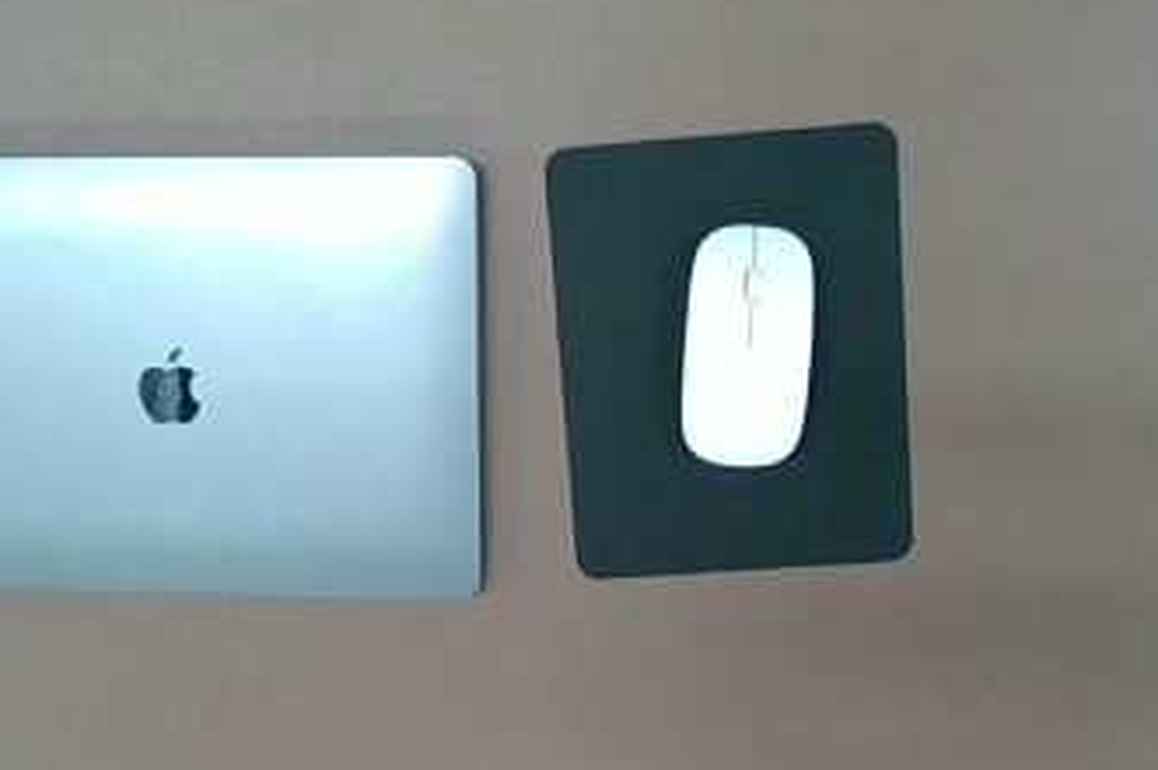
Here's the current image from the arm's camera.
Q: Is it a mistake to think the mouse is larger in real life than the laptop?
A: Yes.
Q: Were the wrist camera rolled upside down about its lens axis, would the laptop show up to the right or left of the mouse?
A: Right.
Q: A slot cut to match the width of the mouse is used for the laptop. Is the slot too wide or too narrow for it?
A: Too narrow.
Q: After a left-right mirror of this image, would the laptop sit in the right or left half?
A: Right.
